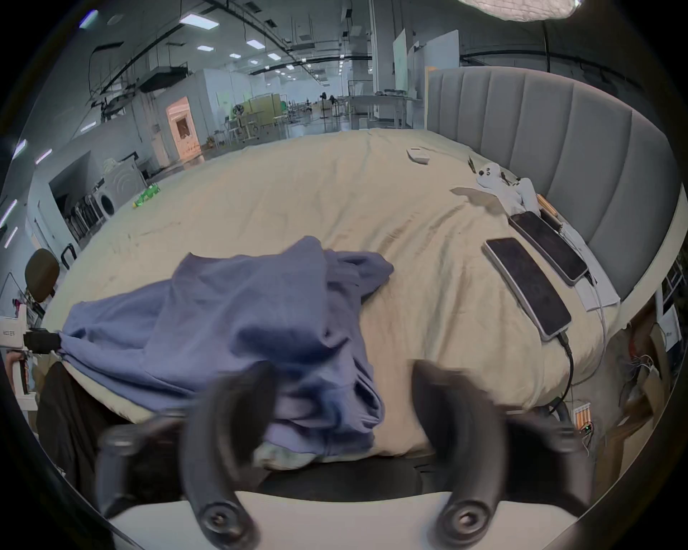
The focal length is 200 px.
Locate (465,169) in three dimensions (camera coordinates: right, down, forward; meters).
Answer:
(0.318, -0.278, 0.427)

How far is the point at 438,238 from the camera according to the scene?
244 millimetres

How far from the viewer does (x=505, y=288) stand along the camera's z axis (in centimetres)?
18.5

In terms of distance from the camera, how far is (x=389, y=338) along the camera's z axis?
16.3 cm

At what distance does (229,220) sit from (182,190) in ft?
1.484

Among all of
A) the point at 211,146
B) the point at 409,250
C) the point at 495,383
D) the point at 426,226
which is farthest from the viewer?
the point at 211,146

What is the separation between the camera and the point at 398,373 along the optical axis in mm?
142

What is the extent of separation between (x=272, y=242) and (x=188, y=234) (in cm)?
20.2

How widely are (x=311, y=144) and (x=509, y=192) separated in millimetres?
674

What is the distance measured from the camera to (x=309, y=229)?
0.271 m

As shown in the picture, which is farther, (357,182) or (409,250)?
(357,182)

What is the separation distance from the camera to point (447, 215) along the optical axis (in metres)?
0.279

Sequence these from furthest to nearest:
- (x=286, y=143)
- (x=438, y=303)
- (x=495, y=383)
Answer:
(x=286, y=143), (x=438, y=303), (x=495, y=383)

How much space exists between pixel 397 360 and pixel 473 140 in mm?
797

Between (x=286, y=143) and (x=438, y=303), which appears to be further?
(x=286, y=143)

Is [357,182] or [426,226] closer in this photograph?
[426,226]

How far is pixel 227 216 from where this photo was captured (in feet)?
1.064

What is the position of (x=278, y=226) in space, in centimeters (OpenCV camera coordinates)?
(-9.7, -7.2, 28.4)

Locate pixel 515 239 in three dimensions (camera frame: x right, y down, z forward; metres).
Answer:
(0.257, -0.054, 0.231)

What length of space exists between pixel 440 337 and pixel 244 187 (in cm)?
48.0

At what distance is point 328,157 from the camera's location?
0.503 m

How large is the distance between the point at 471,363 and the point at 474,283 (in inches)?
3.63

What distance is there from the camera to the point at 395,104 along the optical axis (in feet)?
7.782
